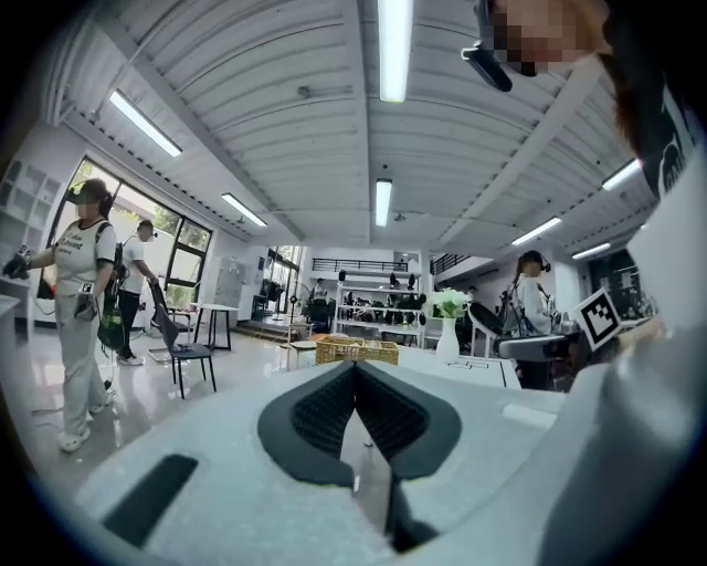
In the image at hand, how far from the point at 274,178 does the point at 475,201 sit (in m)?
3.46

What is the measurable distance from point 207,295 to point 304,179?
3.64 meters

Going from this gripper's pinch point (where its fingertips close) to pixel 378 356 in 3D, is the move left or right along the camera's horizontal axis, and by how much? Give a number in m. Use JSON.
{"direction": "right", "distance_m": 0.080}

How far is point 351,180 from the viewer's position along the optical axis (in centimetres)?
240.7

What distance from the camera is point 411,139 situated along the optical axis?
158.0 centimetres

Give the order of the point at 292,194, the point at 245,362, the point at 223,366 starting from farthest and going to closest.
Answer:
the point at 292,194 > the point at 245,362 > the point at 223,366

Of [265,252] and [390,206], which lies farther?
[265,252]

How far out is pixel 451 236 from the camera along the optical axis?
356.8cm

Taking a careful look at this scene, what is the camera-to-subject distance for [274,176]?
232.3 cm

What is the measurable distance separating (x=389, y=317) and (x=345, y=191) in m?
2.83

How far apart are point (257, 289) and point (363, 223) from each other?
3.81 m

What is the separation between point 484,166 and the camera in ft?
5.48

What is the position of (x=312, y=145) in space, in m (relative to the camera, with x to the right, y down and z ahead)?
(-0.531, -1.691, 1.761)

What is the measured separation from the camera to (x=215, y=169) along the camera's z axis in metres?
1.98

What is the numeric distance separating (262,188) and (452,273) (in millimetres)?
5533

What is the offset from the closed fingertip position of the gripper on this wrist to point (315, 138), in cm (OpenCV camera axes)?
(-47.6, -175.3, 154.7)

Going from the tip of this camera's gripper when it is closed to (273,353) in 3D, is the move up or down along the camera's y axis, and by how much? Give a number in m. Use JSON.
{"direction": "down", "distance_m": 1.373}

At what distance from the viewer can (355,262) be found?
5.00 metres

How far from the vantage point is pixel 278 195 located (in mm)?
2821

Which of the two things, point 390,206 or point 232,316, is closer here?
point 390,206

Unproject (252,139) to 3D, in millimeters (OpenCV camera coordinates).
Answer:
(-1308, -1787, 1581)

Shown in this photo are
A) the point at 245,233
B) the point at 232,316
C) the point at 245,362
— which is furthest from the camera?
the point at 245,233

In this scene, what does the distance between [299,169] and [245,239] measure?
3445mm

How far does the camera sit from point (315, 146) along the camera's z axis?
177.7cm

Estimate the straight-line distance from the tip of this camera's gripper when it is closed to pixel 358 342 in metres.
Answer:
0.60

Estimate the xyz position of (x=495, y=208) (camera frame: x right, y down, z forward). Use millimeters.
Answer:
(2627, -1296, 2412)

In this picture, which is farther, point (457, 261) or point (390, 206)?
point (457, 261)
